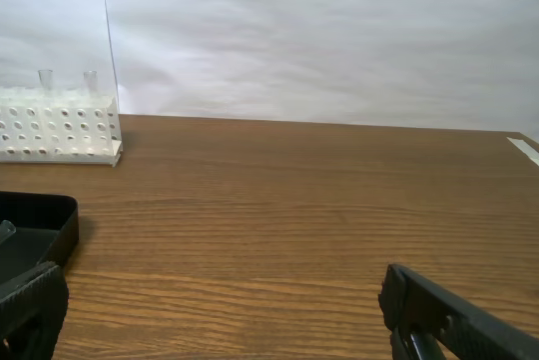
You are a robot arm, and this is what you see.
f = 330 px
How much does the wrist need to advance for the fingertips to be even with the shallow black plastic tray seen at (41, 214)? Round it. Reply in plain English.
I'd say 21 centimeters.
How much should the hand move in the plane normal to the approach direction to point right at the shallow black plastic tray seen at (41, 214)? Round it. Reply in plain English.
It's 19 centimeters to the left and 12 centimeters down.
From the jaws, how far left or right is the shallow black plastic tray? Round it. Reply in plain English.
About 19 centimeters to the left.
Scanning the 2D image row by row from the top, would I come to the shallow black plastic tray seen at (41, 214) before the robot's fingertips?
Yes.
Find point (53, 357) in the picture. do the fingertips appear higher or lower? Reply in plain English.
In the picture, the fingertips appear higher than point (53, 357).
